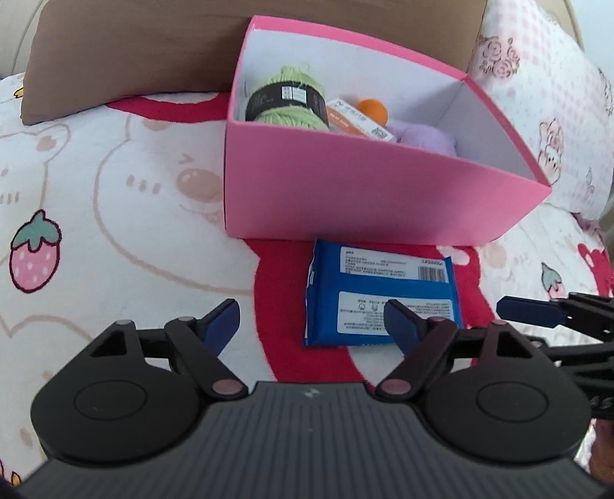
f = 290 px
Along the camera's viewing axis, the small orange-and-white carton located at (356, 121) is 10.7 inches out.
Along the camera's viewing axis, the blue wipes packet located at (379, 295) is 7.5 inches out.
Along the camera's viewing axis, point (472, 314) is 8.7 inches out.
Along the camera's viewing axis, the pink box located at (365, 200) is 7.2 inches out.
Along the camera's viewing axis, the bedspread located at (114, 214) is 7.3 inches out.
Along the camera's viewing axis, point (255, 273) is 7.7 inches out.
